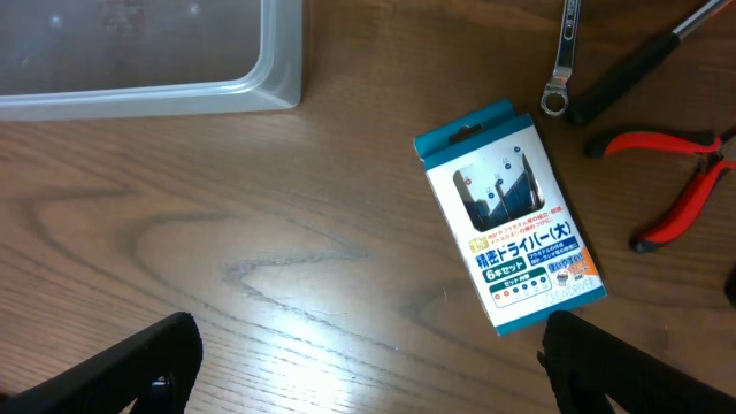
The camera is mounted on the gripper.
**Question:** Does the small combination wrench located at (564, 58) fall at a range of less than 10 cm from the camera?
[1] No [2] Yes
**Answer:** 1

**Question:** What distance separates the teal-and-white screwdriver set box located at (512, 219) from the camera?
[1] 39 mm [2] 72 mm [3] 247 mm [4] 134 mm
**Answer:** 3

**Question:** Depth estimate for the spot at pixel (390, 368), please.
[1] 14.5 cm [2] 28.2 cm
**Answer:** 2

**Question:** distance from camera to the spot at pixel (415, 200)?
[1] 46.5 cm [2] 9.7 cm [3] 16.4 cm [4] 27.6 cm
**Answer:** 4

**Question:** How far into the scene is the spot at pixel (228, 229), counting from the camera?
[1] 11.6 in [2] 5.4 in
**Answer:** 1

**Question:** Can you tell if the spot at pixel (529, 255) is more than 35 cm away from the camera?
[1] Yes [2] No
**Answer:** 2

